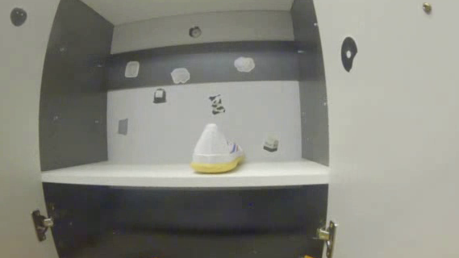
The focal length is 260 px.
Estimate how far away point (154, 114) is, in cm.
61.2
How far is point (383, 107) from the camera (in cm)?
18.0
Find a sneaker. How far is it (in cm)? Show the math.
Position in the image: (216, 151)
Opposite edges: (197, 171), (227, 139)
Size in the image = √((227 - 197)² + (171 - 139)²) = 44 px
Physical size ≈ 6.5 cm
Distance = focal length · physical size / size in the image = 260 · 6.5 / 44 = 38.4 cm
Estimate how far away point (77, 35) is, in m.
0.43
